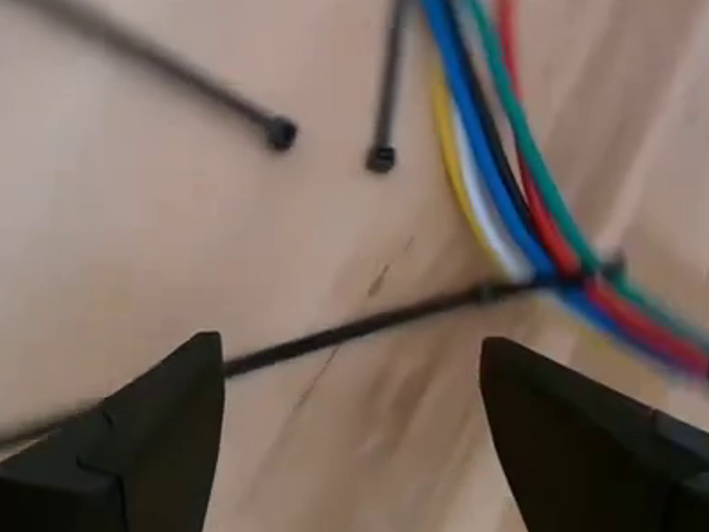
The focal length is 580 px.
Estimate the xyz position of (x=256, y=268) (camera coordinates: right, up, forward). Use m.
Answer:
(-0.028, -0.001, 0.161)

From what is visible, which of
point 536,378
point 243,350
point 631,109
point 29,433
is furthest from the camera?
point 631,109

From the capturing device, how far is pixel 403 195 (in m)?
0.182

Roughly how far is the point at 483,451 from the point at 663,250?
0.354ft

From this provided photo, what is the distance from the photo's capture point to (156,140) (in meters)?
0.151

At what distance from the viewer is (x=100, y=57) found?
0.146 meters

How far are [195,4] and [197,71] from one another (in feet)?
0.064

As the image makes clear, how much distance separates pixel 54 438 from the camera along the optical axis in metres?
0.064

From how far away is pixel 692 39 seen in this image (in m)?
0.241

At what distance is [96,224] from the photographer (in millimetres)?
143

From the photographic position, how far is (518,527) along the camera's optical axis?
193mm

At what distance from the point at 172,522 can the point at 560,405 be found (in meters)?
0.055

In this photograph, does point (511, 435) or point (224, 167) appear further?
point (224, 167)

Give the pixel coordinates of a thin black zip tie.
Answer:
[419,312]

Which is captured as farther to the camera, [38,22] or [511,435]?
[38,22]

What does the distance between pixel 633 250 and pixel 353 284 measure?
11.5cm

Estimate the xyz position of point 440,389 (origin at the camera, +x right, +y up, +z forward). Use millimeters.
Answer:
(27, -39, 184)

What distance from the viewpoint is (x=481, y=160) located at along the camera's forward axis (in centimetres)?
18.3
